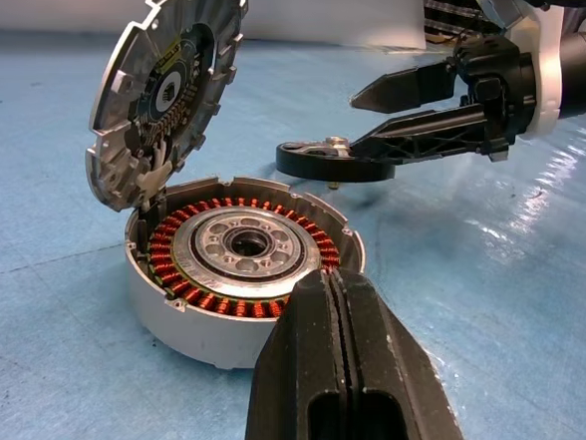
The point at (3, 375) or the point at (510, 60), farther from camera? Answer: point at (510, 60)
What is the Euclidean distance between the point at (327, 178) and the point at (277, 220) in m? Just the number. Answer: 0.073
What's the range from the camera to the point at (110, 96) in m? Just the number. Answer: 0.103
Depth estimate for the point at (327, 178), please. (in m) Just the number. Answer: 0.242
From the camera's point of view, is the point at (277, 220) more than 0.09 metres away? Answer yes or no. Answer: Yes
What's the camera's distance to the point at (2, 412) in m? Just the number. Answer: 0.116
Q: distance between the point at (339, 395) and the point at (3, 375) in m? Just the number. Answer: 0.124
Can you tell how far the point at (339, 395) is from the camera in m? Just the number. Answer: 0.060
